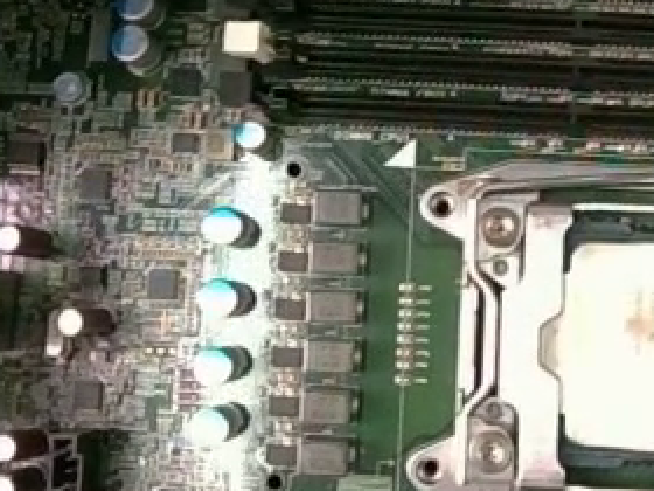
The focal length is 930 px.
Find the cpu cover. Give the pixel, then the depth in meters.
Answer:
[517,361], 0.187 meters

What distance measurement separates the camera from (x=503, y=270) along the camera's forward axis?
19.1 cm

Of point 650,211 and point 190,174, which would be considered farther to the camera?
point 190,174

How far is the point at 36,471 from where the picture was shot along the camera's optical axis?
7.92 inches

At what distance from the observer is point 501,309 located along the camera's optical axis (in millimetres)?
189

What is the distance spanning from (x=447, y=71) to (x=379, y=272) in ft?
0.150

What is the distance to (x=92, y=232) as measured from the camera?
8.27 inches

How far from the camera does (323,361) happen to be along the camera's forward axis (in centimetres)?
19.3

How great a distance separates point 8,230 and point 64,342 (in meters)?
0.026

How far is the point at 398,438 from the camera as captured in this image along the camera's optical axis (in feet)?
0.643

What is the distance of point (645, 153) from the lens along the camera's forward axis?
191 millimetres

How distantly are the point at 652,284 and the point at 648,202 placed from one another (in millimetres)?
19

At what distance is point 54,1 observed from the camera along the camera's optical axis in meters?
0.216

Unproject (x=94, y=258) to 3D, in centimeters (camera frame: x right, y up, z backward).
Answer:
(-4.9, -0.3, -21.0)

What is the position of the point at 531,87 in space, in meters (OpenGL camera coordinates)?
(0.044, 0.034, -0.196)

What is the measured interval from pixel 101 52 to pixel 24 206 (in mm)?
37

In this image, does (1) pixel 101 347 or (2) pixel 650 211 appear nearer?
(2) pixel 650 211
